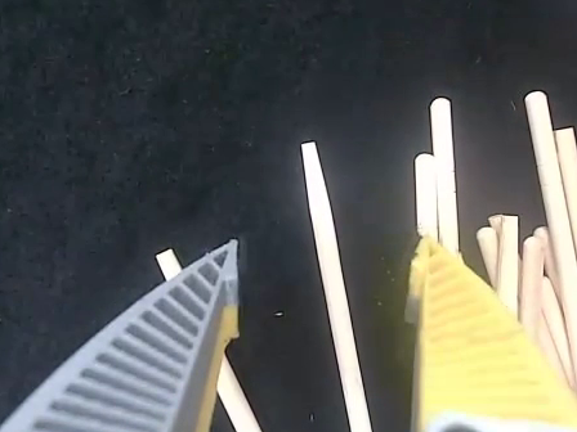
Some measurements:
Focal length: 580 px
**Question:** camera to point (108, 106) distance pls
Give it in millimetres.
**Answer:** 162 mm.

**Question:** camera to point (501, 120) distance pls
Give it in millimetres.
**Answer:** 172 mm.

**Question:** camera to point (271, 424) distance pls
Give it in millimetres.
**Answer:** 169 mm.

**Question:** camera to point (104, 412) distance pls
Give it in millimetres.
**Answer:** 81 mm.

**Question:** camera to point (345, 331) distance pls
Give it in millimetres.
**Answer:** 170 mm.

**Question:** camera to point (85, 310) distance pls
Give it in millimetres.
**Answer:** 163 mm.

